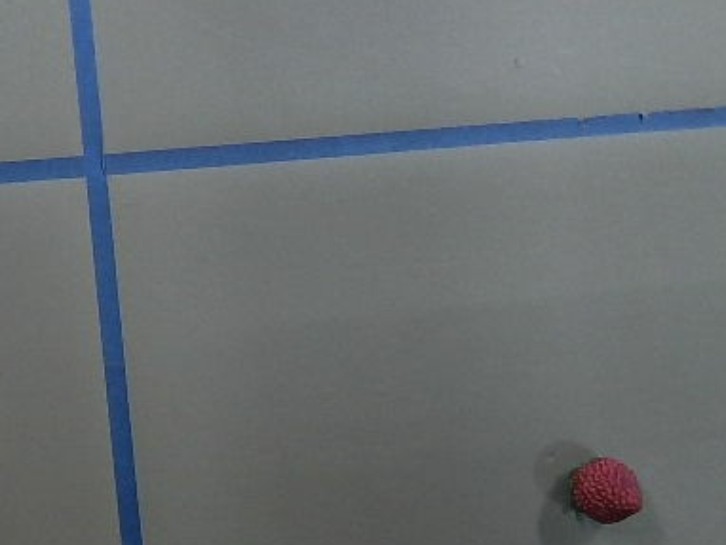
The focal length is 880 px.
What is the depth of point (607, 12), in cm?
43.0
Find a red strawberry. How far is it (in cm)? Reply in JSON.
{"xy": [607, 492], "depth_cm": 40.7}
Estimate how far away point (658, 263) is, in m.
0.435
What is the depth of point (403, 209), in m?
0.425
